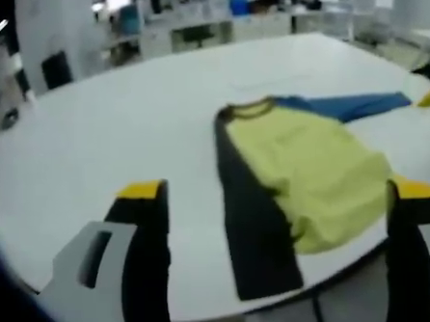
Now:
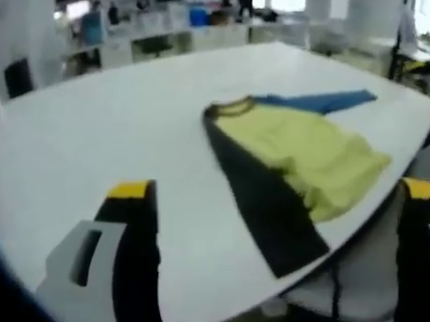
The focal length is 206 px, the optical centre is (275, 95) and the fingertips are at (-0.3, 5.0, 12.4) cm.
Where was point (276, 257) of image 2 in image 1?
[246, 281]
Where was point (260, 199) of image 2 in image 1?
[247, 218]
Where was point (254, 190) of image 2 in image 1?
[243, 207]
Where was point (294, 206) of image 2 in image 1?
[281, 233]
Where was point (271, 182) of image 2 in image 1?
[260, 203]
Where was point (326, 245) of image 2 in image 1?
[302, 280]
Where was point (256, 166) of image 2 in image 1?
[250, 182]
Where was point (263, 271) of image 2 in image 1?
[230, 291]
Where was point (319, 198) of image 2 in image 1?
[308, 227]
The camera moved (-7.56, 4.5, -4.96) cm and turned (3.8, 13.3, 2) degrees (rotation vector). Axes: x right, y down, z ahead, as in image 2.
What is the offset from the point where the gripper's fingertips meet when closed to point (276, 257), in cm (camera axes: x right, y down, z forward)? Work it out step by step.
Match in image 1: (246, 281)
Lens distortion: too large to triangulate
Estimated depth ≈ 20.9 cm
Right of the camera ≈ 0.1 cm
Down from the camera ≈ 21.4 cm
Offset = (right, down, depth) − fingertips = (0.1, 21.4, 20.9) − (-0.3, 5.0, 12.4) = (0.4, 16.4, 8.5) cm
Would the fingertips close on that exact spot? no
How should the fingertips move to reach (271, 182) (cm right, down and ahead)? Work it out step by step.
Match in image 1: (260, 203)
Lens distortion: large, but it has little effect on this depth
Without the rotation = (260, 203) rotated by (-3.8, -13.3, -2) degrees = (213, 228)
Shift in x = 213 − 271 = -58 px
Pixels from centre = 213 − 275 = -62 px
Depth = (focal length × move right − pixels from centre × move ahead) / shift = (206 × (-7.56) − (-62) × (-4.96)) / (-58) = (-1557.36 − 307.52) / (-58) = -1864.88 / (-58) = 32.2 cm
Right of the camera ≈ -0.7 cm
Down from the camera ≈ 14.5 cm
Offset = (right, down, depth) − fingertips = (-0.7, 14.5, 32.2) − (-0.3, 5.0, 12.4) = (-0.4, 9.5, 19.8) cm
Would the fingertips close on that exact spot? no
